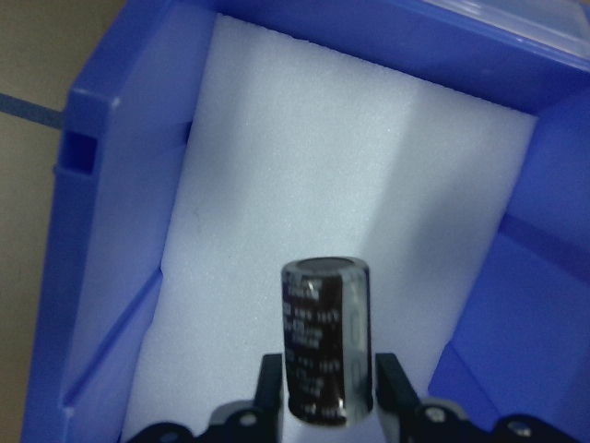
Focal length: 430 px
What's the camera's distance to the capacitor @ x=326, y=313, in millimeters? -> 138 millimeters.
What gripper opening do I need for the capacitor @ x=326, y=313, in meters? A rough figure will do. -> 0.03 meters.
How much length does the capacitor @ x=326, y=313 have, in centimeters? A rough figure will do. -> 5 centimeters.
